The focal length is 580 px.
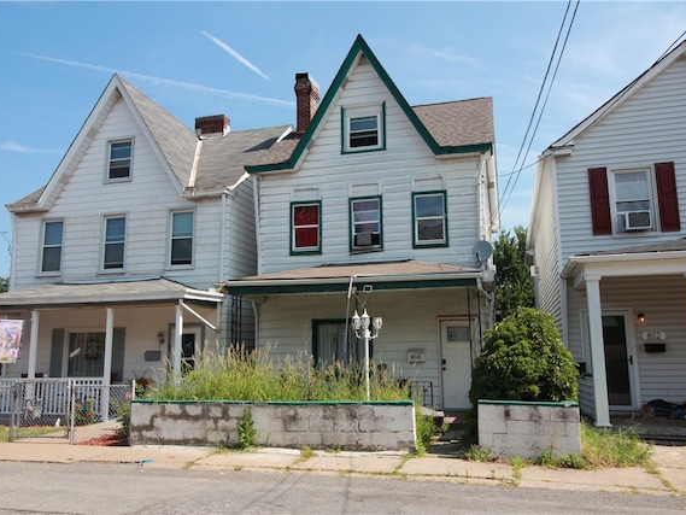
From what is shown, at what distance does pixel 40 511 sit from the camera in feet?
20.6

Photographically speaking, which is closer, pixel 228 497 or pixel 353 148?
pixel 228 497

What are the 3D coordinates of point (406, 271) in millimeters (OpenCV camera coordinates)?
(1403, 317, 12636)

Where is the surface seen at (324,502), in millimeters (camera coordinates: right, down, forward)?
(-207, 2806, 6608)

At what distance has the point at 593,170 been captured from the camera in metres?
13.7

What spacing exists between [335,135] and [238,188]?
3333 mm

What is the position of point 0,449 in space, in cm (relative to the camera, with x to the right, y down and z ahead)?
(-618, 346, 1045)

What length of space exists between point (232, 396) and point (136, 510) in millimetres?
4081

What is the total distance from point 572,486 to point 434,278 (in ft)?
18.5

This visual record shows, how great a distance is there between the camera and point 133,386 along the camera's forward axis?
1099cm

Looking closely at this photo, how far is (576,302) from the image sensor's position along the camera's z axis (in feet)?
45.7

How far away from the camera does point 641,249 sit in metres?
11.7

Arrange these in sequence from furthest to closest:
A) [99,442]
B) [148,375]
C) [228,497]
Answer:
[148,375] > [99,442] > [228,497]

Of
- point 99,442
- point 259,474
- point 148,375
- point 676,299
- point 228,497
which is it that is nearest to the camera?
point 228,497

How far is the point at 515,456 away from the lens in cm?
866

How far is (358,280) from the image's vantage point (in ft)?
41.5

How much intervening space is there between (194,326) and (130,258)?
112 inches

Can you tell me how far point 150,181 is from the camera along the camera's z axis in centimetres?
1702

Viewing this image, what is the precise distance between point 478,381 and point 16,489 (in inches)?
269

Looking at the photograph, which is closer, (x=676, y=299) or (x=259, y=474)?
(x=259, y=474)

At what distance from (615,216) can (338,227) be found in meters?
6.80

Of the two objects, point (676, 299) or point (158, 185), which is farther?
point (158, 185)

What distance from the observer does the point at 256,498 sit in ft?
22.2
